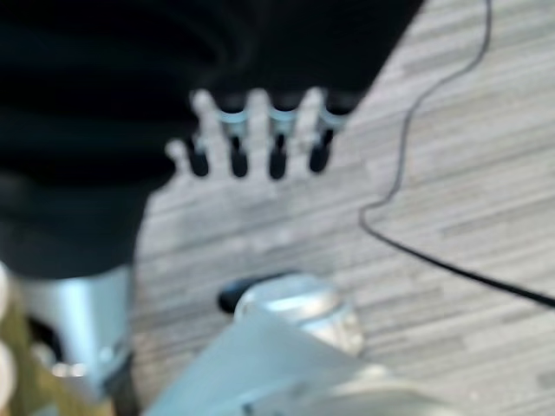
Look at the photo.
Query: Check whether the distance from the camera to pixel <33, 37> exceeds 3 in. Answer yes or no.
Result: no
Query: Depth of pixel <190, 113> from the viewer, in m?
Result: It's 0.065 m away.
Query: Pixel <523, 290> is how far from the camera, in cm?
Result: Close to 15.9 cm.
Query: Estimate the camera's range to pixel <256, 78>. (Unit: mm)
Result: Approximately 85 mm.
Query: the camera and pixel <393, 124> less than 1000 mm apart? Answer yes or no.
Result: yes
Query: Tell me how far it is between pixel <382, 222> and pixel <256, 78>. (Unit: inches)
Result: I get 22.3 in.
